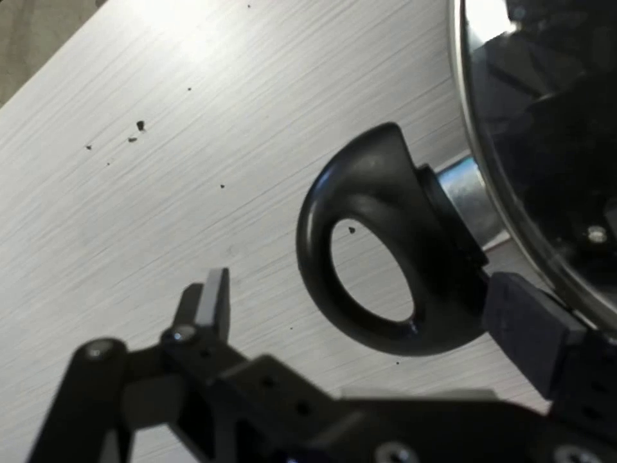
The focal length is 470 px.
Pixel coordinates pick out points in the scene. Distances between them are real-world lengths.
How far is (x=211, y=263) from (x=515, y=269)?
0.179m

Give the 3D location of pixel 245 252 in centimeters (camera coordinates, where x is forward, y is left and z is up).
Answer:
(29.8, 4.0, -1.3)

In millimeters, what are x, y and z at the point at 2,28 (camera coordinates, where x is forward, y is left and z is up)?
(1304, 888, 591)

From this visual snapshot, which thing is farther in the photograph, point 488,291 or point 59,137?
point 59,137

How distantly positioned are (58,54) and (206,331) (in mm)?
243

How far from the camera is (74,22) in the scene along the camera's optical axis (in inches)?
49.76

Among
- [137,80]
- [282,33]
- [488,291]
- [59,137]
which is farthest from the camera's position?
[59,137]

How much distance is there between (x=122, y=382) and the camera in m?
0.094

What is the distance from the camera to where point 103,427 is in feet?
0.269

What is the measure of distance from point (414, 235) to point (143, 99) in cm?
18.7

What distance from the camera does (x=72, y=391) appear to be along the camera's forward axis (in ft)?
0.297

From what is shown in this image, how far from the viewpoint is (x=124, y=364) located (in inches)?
3.92

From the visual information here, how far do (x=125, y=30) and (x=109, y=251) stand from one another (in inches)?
5.66

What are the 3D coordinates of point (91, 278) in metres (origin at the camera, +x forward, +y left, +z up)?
(0.328, 0.156, -0.034)

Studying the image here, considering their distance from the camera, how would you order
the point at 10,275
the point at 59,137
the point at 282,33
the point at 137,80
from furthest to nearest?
the point at 10,275
the point at 59,137
the point at 137,80
the point at 282,33

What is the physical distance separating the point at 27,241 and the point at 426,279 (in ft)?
0.947

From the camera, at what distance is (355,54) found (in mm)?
246

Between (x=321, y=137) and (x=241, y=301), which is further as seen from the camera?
(x=241, y=301)

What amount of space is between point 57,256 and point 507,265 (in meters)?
0.295

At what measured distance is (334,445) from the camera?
75mm

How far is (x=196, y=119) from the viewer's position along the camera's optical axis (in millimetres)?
273

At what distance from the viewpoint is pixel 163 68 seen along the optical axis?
26.5 centimetres

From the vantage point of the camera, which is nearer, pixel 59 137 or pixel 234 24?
pixel 234 24
